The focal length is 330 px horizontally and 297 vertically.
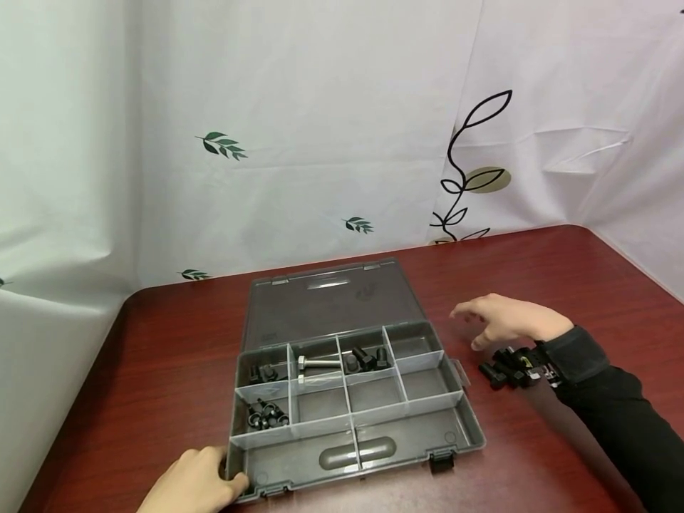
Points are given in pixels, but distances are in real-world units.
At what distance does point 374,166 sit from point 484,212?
0.272 metres

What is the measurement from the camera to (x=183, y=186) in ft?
1.767

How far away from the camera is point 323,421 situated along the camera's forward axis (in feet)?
1.385

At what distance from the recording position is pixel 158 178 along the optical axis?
1.709 ft

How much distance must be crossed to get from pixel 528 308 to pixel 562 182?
0.399 meters

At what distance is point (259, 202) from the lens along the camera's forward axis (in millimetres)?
576

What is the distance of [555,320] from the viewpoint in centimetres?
36.4

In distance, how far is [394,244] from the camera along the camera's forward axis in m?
0.701

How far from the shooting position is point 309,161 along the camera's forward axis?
52.8cm

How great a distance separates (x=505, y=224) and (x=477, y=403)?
0.423 meters

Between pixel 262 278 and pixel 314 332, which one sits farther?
pixel 314 332

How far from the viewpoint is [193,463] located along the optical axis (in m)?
0.359

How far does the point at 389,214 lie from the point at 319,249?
0.164m

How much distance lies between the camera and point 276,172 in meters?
0.537

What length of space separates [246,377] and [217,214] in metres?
0.304

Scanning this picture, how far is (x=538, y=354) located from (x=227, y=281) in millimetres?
567

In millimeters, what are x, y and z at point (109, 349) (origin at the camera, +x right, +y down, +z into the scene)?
(-398, 177, 587)

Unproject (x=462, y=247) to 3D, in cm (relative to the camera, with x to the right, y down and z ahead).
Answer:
(27.1, -2.3, 72.3)

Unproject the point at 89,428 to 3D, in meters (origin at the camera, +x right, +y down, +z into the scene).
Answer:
(-0.352, 0.267, 0.479)

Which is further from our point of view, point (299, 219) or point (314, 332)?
point (314, 332)

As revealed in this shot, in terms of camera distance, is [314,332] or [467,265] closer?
[467,265]
